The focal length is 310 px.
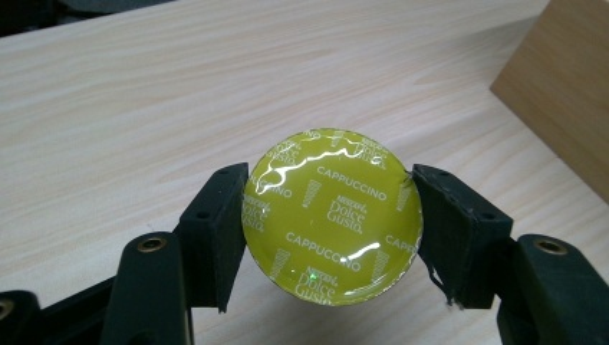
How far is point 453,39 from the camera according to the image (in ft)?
0.80

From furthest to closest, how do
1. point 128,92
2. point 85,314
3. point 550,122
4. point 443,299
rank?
point 128,92 → point 550,122 → point 443,299 → point 85,314

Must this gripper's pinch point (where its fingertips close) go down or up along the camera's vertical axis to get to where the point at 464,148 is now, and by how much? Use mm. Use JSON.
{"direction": "up", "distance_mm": 20}

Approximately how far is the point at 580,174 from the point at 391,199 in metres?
0.17

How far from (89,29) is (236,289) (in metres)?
0.24

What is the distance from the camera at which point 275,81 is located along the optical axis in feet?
0.70

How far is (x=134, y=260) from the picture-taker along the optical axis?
6.0 cm

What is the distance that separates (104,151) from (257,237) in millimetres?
148

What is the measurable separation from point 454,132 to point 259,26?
168 mm

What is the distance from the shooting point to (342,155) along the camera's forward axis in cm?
8.2

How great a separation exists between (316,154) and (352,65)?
16.3 centimetres

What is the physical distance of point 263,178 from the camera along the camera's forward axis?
81 mm

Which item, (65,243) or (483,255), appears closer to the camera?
(483,255)

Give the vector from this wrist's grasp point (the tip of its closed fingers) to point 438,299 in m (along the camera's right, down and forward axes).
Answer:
(0.050, 0.051, 0.027)

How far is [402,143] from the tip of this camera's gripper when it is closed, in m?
0.09

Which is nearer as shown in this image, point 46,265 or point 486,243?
point 486,243

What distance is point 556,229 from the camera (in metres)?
0.16

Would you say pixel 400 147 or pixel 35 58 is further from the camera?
pixel 35 58

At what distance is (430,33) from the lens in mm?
248

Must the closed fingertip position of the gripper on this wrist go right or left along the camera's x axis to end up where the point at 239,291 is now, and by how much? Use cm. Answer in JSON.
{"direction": "left", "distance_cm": 3.9}

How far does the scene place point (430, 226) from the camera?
84 millimetres

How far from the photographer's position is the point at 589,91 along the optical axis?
0.521 feet

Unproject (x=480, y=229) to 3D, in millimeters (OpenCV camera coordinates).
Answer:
(38, 12, 66)

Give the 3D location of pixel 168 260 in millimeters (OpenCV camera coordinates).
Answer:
(-26, 17, 60)

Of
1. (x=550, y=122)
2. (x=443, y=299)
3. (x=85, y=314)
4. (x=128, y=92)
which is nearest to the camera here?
(x=85, y=314)

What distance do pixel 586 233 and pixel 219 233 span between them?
0.614ft

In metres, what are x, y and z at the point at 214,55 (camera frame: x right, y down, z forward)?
(-0.065, -0.085, 0.227)
